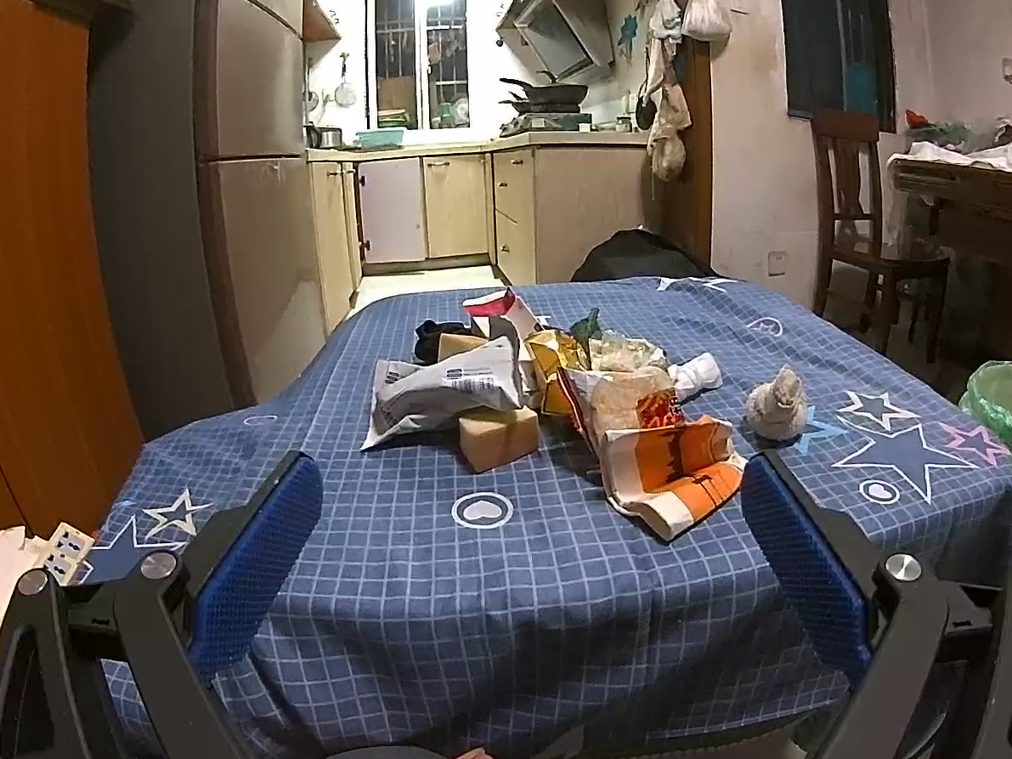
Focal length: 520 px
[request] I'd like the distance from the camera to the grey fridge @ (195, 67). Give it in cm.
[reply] In camera coordinates, the grey fridge @ (195, 67) has a depth of 77.4 cm.
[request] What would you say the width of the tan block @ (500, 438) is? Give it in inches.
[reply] The width across the tan block @ (500, 438) works out to 1.7 in.
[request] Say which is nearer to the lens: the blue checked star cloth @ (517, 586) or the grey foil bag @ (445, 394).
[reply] Between the blue checked star cloth @ (517, 586) and the grey foil bag @ (445, 394), the lens is nearest to the blue checked star cloth.
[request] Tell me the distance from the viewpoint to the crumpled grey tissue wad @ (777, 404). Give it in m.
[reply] From where the picture was taken, the crumpled grey tissue wad @ (777, 404) is about 0.373 m away.
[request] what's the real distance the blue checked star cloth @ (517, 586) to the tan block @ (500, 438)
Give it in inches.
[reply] Taking depth into account, the blue checked star cloth @ (517, 586) and the tan block @ (500, 438) are 5.1 in apart.
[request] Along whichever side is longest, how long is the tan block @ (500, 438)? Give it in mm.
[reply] The overall length of the tan block @ (500, 438) works out to 63 mm.
